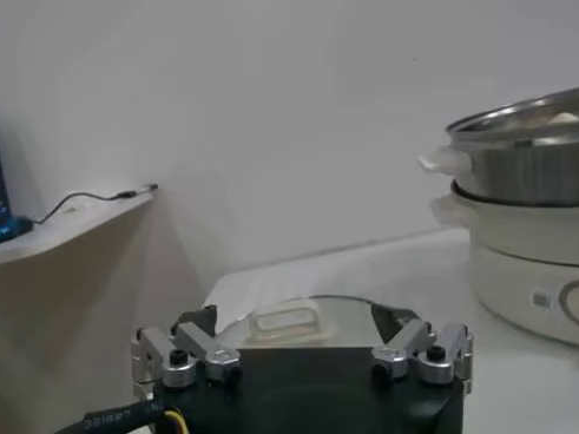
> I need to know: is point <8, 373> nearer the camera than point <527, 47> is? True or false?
false
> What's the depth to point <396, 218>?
30.7 inches
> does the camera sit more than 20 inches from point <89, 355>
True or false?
true
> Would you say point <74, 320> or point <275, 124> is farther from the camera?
point <74, 320>
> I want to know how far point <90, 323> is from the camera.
35.4 inches
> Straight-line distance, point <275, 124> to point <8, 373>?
36.6 inches
